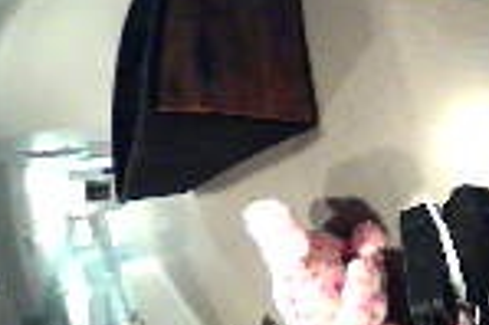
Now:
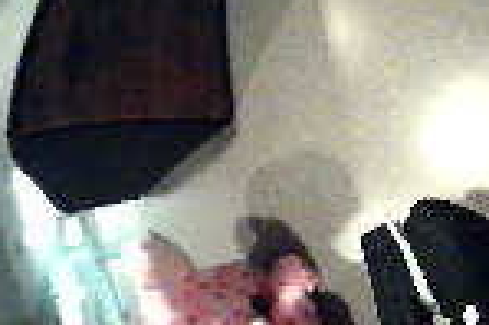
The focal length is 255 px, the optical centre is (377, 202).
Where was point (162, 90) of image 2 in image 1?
[271, 99]
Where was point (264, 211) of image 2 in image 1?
[341, 193]
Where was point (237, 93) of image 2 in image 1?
[321, 107]
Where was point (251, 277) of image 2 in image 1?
[333, 240]
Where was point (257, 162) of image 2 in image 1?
[336, 158]
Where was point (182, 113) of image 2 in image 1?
[284, 118]
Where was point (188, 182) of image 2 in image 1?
[258, 175]
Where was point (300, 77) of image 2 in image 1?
[379, 100]
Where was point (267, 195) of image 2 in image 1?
[346, 181]
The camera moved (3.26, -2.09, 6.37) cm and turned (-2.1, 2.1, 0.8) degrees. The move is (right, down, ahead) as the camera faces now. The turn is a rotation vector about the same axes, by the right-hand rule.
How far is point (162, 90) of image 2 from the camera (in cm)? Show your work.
Same point in image 1: (271, 99)
Lens distortion: too large to triangulate
Estimated depth: about 10.8 cm
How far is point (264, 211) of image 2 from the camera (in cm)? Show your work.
Same point in image 1: (341, 193)
Lens distortion: too large to triangulate
Estimated depth: about 15.2 cm
